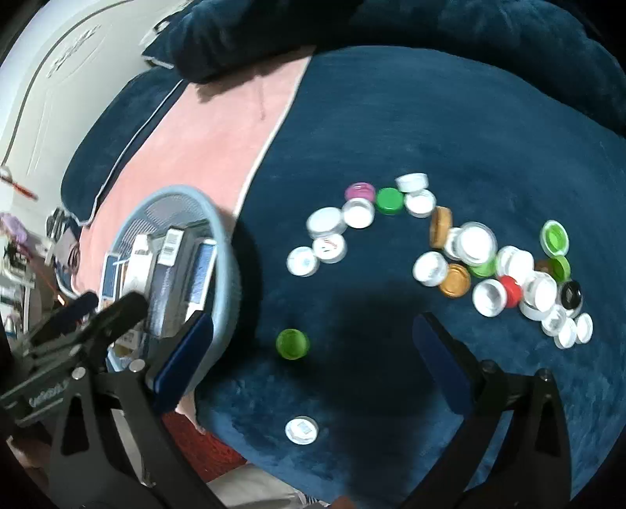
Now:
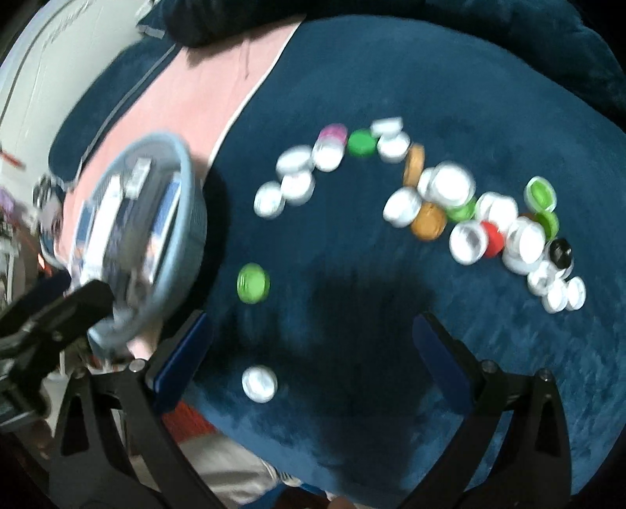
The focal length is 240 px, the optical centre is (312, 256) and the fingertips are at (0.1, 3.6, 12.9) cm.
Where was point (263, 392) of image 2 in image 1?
[304, 436]
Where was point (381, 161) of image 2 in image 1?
[408, 217]
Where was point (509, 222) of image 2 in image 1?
[526, 275]
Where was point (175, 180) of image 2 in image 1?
[209, 242]
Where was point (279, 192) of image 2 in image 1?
[312, 253]
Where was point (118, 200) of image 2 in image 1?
[149, 260]
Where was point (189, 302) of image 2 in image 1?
[226, 358]
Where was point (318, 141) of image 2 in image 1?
[347, 198]
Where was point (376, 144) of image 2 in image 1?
[403, 198]
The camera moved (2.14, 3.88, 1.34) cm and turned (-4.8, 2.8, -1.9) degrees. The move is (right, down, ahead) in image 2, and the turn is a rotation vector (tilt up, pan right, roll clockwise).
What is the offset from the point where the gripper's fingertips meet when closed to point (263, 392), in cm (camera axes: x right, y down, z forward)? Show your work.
In image 1: (304, 436)
Lens distortion: too large to triangulate
Estimated depth ≈ 18.9 cm
Right of the camera ≈ -4.4 cm
Down from the camera ≈ 12.3 cm
From the fingertips = (right, down, depth) - fingertips = (-4.4, 12.3, 18.9) - (0.1, 3.6, 12.9) = (-4.5, 8.7, 6.0) cm
Would closing now pinch that exact spot? no
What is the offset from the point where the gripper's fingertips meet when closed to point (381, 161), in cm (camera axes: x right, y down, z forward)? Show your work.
In image 1: (408, 217)
Lens distortion: too large to triangulate
Estimated depth ≈ 21.9 cm
Right of the camera ≈ 6.9 cm
Down from the camera ≈ -9.5 cm
From the fingertips = (right, down, depth) - fingertips = (6.9, -9.5, 21.9) - (0.1, 3.6, 12.9) = (6.8, -13.1, 9.0) cm
Would closing now pinch that exact spot? no
